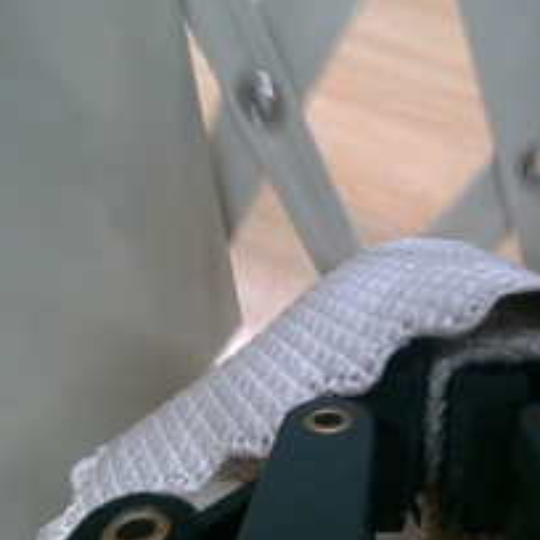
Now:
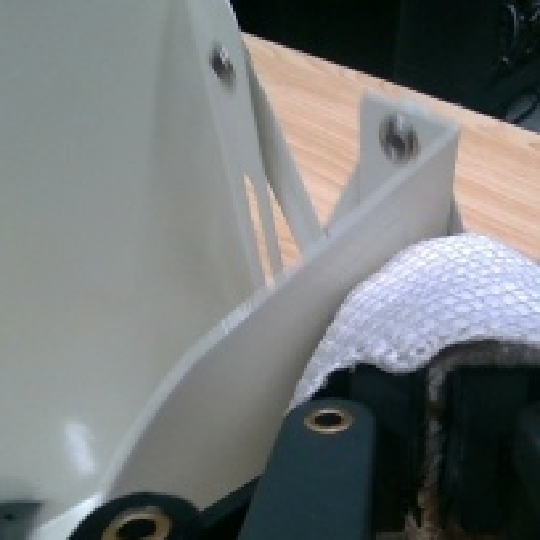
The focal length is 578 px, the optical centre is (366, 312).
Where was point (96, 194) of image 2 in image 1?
out of view
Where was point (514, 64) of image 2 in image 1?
out of view
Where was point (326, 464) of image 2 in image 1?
on the gripper
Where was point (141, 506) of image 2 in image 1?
on the gripper
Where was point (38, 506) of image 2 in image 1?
out of view
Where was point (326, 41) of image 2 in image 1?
out of view
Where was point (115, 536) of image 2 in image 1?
on the gripper
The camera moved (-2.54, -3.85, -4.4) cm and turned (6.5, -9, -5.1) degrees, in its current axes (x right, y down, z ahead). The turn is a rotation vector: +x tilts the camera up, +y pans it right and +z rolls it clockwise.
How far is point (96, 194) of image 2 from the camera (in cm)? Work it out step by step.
Match in image 1: out of view, so can't triangulate
Estimated depth ~ 15.5 cm
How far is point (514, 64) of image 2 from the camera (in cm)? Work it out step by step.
Match in image 1: out of view, so can't triangulate
Estimated depth ~ 152.1 cm
